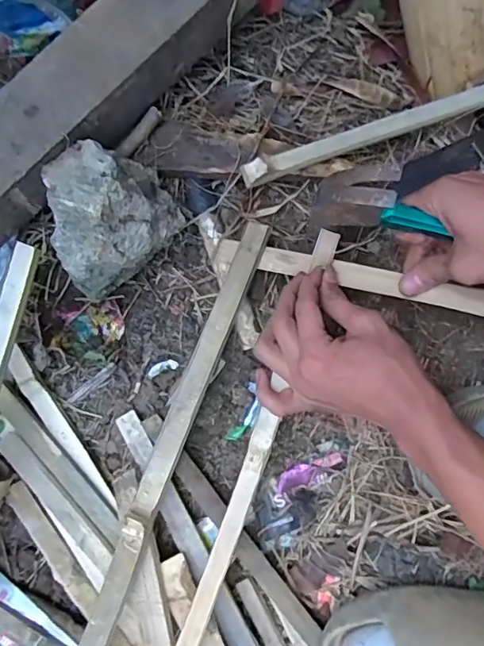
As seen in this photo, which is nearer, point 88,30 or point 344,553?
point 88,30

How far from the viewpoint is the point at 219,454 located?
42.6cm

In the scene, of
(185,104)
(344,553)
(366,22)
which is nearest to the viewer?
(344,553)

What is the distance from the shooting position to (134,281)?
0.454m

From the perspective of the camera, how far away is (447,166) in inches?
18.53

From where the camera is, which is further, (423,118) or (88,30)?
(423,118)

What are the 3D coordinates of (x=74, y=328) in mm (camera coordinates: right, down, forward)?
(-151, 5, 446)

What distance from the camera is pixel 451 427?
0.325 metres

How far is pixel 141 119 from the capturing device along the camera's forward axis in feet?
1.377

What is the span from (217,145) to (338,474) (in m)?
0.304

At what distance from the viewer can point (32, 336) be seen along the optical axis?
0.419 m

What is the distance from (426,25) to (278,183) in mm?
193

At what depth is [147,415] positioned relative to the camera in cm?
42.1

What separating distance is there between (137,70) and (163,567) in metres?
0.384

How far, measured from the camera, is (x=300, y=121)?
47.0 cm

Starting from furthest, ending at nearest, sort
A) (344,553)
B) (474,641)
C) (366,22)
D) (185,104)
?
1. (366,22)
2. (185,104)
3. (344,553)
4. (474,641)

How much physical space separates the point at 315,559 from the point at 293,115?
395 millimetres

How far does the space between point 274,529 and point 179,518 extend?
0.270 ft

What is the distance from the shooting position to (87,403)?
1.389 ft

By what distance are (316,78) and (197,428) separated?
1.160ft

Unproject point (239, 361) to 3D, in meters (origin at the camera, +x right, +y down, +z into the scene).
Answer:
(-0.002, 0.033, 0.432)

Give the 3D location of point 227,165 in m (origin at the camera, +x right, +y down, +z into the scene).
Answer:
(-0.013, -0.138, 0.435)
